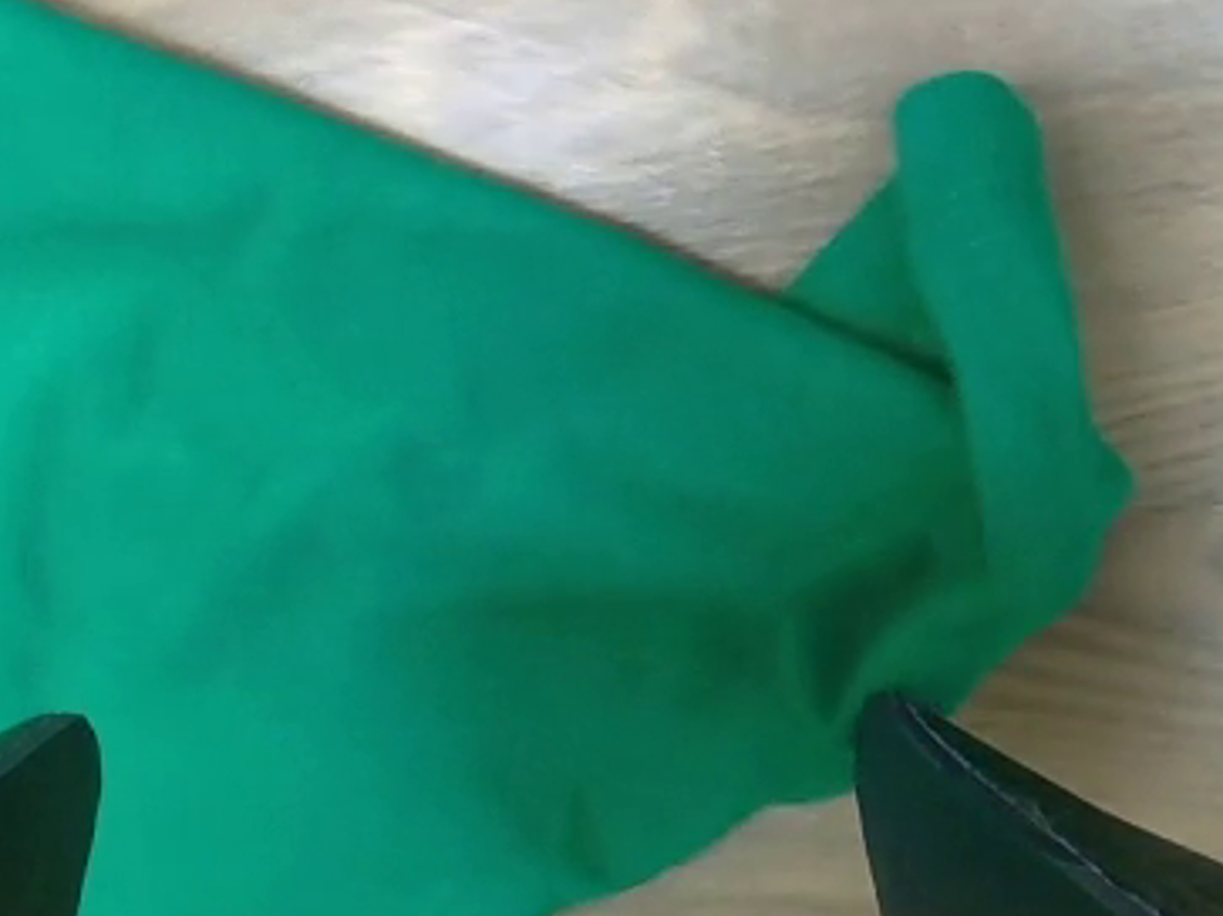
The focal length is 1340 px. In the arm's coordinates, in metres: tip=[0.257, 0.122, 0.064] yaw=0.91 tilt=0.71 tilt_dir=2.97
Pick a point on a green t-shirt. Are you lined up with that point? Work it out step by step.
Green t-shirt: at (109, 493)
Going straight down, the gripper lands at: (587, 636)
Offset right in the picture ≈ -0.077 m
Offset up in the picture ≈ 0.016 m
Picture right, in the arm's axes = (cos(yaw), sin(yaw)) = (cos(0.91), sin(0.91)) = (0.614, 0.790)
Picture up, in the arm's axes = (-sin(yaw), cos(yaw)) = (-0.790, 0.614)
Move = offset right × picture right + offset up × picture up = -0.077 × (0.614, 0.790) + 0.016 × (-0.790, 0.614) = (-0.060, -0.051) m
Goal = tip + move = (0.257, 0.122) + (-0.060, -0.051) = (0.197, 0.071) m
Distance to move = √((-0.060)² + (-0.051)²) = 0.079 m
Lined up (within 0.02 m)? 0.079 ≥ 0.02, so no
